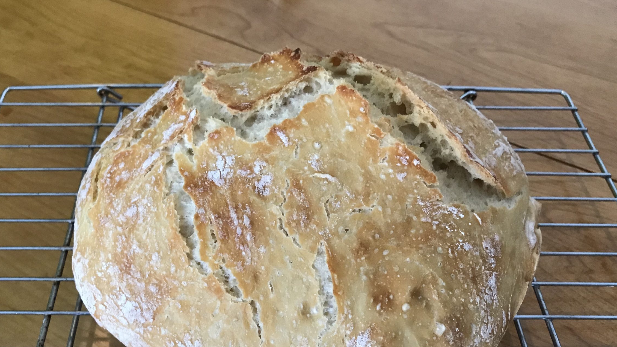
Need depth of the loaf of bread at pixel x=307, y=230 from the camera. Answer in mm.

It's 263 mm away.

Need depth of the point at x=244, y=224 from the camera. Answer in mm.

It's 267 mm away.

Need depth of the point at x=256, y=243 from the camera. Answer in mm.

It's 265 mm away.

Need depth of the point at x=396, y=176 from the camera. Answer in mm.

It's 268 mm away.

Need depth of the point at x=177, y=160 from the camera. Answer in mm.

It's 277 mm away.

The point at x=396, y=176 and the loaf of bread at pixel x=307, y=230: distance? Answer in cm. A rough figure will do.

Around 5 cm.

